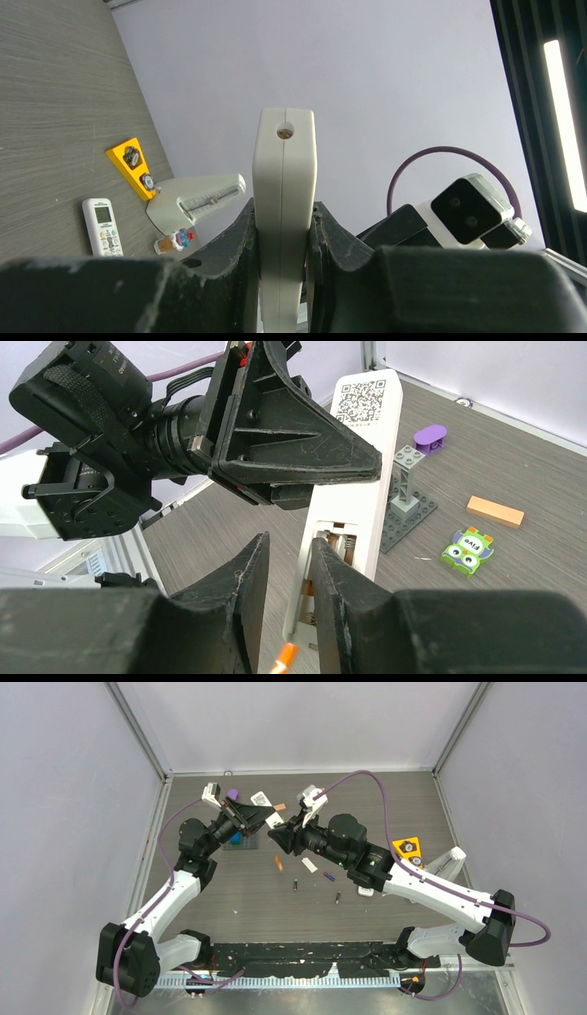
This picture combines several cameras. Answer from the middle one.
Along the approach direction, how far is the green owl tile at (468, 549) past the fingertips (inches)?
around 6.0 in

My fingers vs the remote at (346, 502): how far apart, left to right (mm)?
right 28 mm

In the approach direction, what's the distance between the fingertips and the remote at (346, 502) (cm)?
around 1.4 cm

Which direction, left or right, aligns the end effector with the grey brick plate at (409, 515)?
right

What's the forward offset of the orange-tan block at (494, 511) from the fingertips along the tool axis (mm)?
around 212 mm

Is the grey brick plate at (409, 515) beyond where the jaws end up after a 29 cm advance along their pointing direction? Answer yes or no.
no

